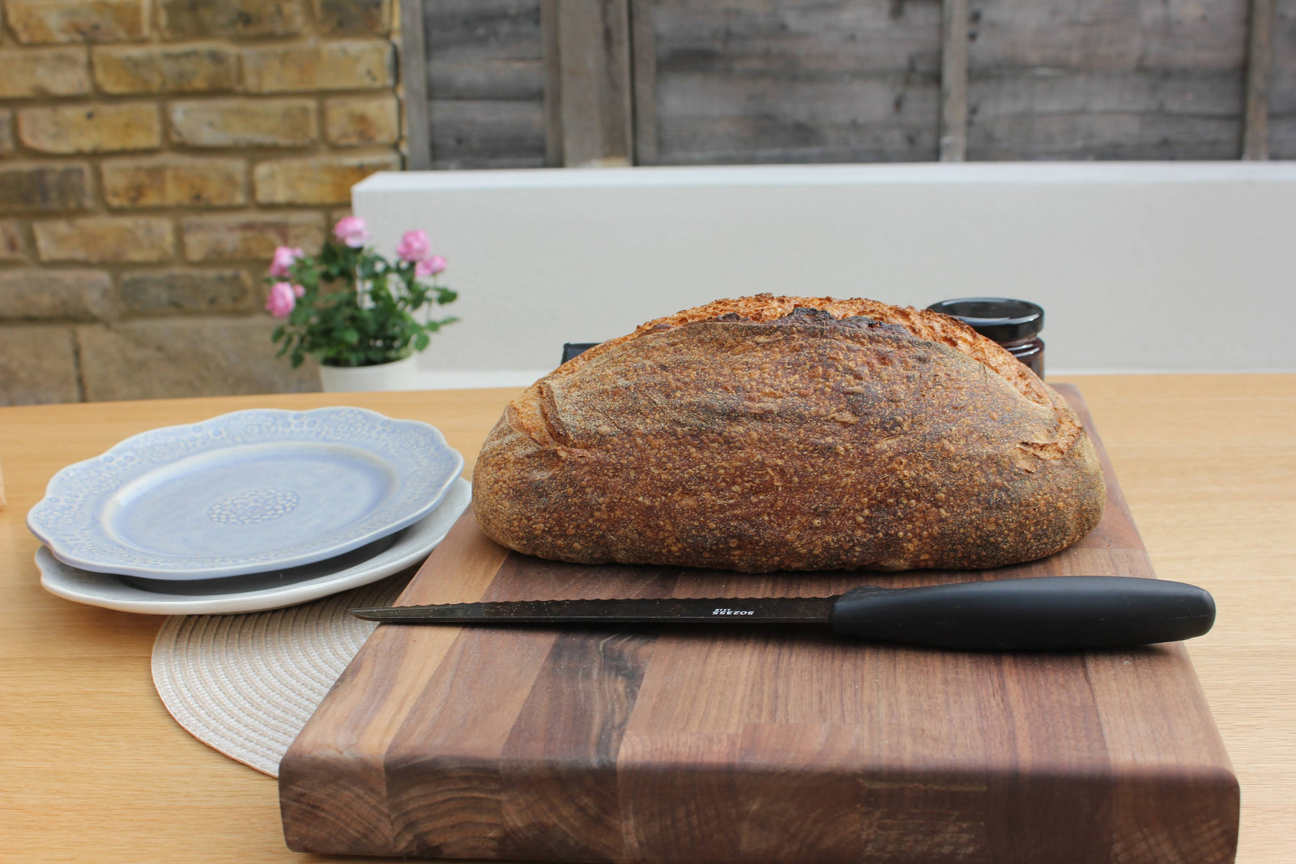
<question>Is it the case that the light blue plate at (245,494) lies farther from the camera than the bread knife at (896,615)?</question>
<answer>yep</answer>
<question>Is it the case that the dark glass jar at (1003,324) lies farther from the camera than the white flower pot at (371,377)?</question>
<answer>nope</answer>
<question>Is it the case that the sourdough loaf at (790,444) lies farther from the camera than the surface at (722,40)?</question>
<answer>nope</answer>
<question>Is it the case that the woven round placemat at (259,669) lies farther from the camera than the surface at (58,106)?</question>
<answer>nope</answer>
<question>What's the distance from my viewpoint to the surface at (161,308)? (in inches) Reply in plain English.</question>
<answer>The estimated depth of the surface at (161,308) from the camera is 85.1 inches.</answer>
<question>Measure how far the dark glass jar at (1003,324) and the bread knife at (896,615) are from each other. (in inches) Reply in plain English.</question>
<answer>The 3D distance between the dark glass jar at (1003,324) and the bread knife at (896,615) comes to 9.2 inches.</answer>
